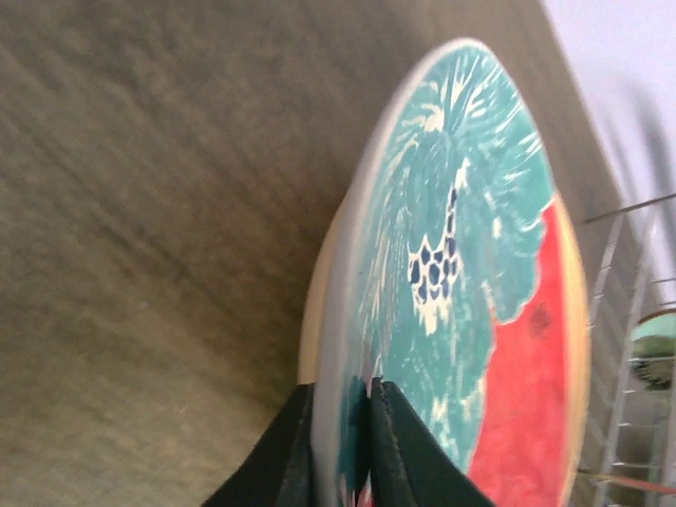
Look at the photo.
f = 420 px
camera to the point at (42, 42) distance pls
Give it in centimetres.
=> Roughly 11.2 cm from the viewpoint.
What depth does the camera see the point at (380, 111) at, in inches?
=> 8.0 in, roughly.
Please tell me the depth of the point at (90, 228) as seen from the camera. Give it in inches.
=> About 4.6 in.
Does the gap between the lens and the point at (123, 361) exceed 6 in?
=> No
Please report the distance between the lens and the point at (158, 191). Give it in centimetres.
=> I'd estimate 12.9 cm.
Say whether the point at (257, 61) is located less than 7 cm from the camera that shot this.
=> No
